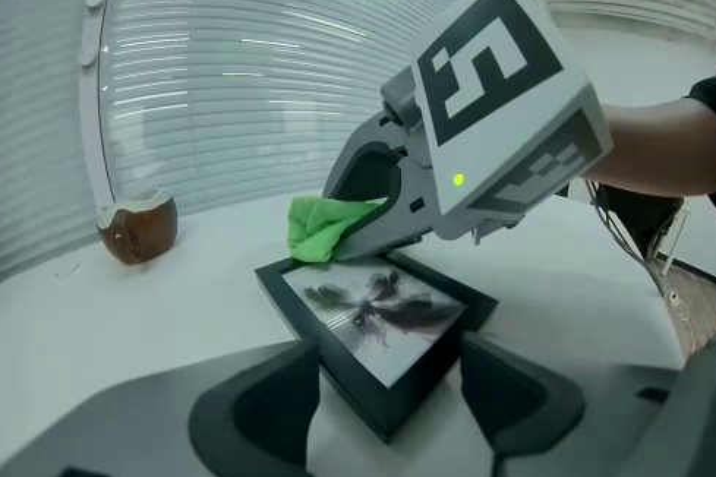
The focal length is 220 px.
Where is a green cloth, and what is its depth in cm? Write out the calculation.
Location: (319, 223)
Edges: (329, 259), (334, 201)
Apparent size = √((334 − 329)² + (259 − 201)²) = 58 px
Actual size ≈ 4.5 cm
Distance from the camera = focal length × actual size / apparent size = 220 × 4.5 / 58 = 17.1 cm
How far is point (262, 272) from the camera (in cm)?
16.1
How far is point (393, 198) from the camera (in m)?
0.145
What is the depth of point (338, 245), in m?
0.168
